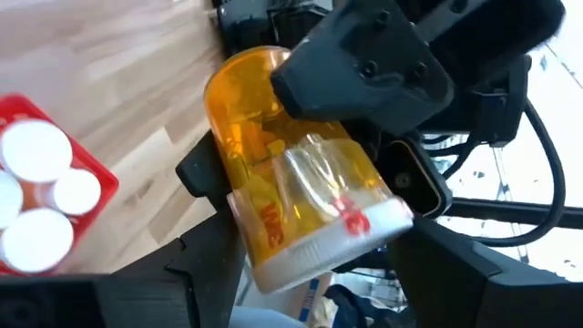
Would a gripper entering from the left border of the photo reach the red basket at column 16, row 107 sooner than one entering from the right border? yes
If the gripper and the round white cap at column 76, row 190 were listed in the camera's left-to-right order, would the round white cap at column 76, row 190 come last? no
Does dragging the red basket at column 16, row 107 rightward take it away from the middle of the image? no
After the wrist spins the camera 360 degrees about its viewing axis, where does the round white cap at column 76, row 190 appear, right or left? left
